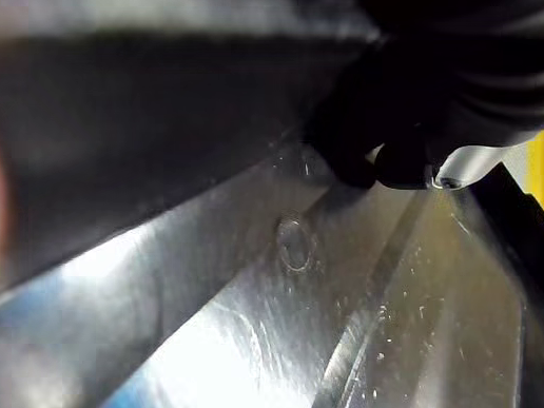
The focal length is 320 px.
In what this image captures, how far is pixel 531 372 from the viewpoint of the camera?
11.9cm

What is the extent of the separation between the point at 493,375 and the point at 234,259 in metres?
0.111

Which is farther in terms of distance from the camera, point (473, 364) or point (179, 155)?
point (473, 364)

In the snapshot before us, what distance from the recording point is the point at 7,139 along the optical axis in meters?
0.051

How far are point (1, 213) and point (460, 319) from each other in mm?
128

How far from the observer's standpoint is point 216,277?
6.7cm

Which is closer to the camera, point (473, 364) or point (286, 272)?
point (286, 272)

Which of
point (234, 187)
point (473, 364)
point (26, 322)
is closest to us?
point (26, 322)

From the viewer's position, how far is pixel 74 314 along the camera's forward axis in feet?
0.180

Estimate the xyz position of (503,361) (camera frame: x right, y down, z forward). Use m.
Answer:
(0.090, 0.061, 0.115)

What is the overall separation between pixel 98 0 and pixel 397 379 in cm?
11.1

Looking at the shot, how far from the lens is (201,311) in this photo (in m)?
0.064

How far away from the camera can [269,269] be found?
75 mm

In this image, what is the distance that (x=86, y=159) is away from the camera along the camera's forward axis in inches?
2.31

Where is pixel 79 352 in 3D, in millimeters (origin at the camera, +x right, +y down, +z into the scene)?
(-31, 24, 54)

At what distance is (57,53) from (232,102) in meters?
0.030

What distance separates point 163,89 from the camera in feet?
0.205

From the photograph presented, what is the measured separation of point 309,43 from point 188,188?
0.137ft

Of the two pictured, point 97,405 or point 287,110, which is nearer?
point 97,405

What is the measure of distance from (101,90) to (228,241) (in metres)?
0.037

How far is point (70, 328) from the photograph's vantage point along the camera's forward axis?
5.4 centimetres

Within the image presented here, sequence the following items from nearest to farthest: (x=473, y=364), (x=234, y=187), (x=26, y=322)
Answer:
(x=26, y=322)
(x=234, y=187)
(x=473, y=364)

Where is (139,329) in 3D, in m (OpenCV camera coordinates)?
(-0.023, 0.022, 0.058)
